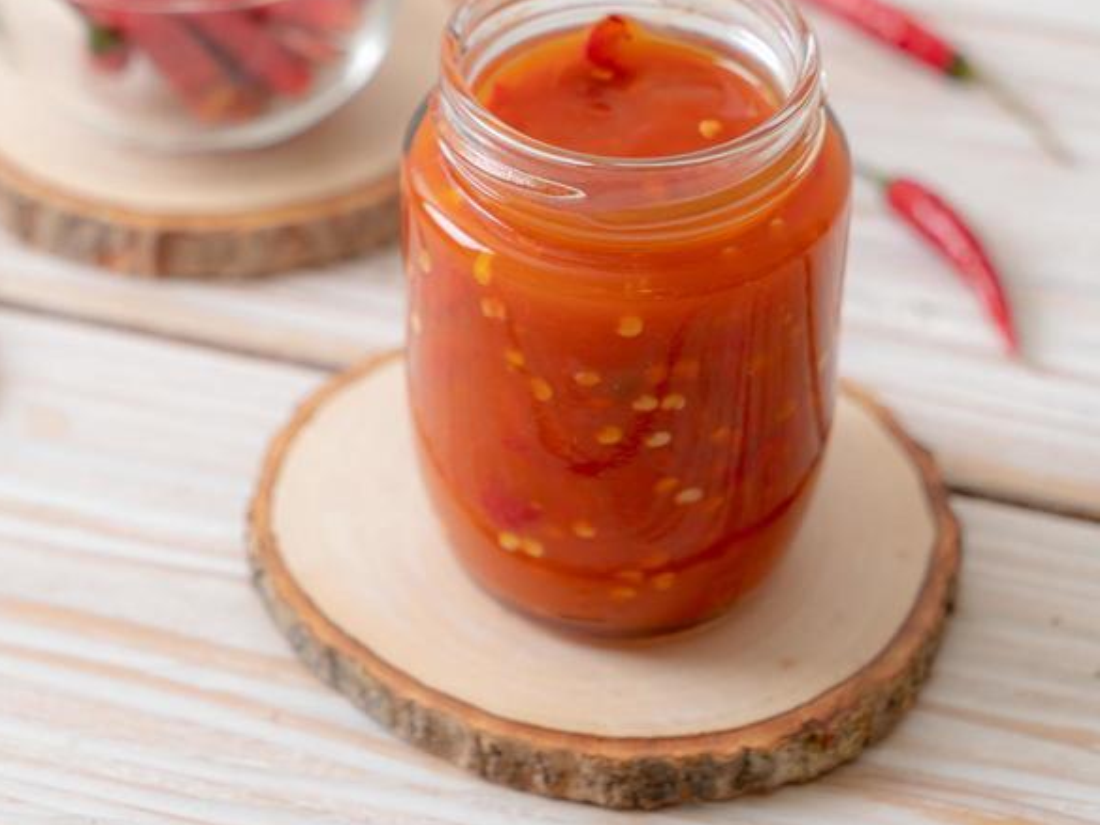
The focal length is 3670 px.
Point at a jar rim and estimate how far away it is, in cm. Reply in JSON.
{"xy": [626, 164], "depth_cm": 56.0}
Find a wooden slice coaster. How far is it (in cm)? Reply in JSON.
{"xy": [582, 688], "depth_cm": 59.9}
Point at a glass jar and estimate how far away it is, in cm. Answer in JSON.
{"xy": [624, 307], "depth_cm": 56.6}
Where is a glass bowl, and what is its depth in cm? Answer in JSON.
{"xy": [191, 14], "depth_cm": 70.6}
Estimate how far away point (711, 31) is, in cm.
60.8
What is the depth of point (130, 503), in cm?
64.9
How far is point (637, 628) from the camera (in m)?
0.60
